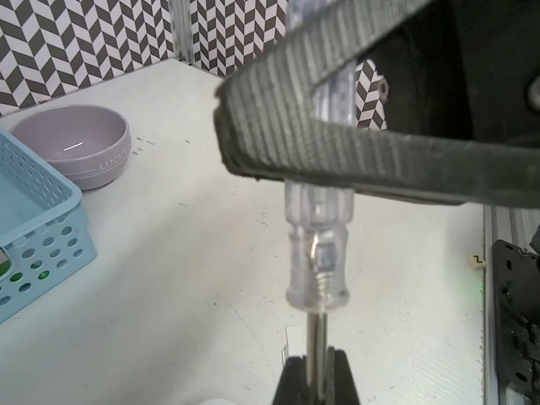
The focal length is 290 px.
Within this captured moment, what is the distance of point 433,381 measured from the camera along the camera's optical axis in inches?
10.48

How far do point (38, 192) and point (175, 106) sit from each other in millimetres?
266

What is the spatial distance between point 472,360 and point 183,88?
598mm

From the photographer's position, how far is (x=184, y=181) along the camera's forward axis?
1.321ft

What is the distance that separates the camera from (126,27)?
601mm

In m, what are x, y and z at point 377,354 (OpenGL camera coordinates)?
(0.105, -0.137, -0.277)

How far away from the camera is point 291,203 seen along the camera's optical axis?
0.068 m

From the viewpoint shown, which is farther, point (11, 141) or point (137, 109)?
point (137, 109)

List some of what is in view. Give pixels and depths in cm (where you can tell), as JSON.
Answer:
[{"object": "lilac bowl", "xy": [75, 143], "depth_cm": 41.6}, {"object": "screwdriver", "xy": [318, 236]}]

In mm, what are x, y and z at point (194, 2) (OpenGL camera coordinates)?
(-170, 432, -676)

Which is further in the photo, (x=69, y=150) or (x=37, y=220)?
(x=69, y=150)

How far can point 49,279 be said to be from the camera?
11.02 inches

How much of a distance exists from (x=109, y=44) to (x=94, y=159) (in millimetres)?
358

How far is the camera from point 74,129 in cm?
41.1

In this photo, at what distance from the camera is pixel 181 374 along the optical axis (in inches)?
9.91

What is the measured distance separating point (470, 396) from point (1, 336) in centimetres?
41.5

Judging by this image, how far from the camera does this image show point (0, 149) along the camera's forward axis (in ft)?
1.112

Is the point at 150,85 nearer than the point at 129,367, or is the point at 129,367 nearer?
the point at 129,367
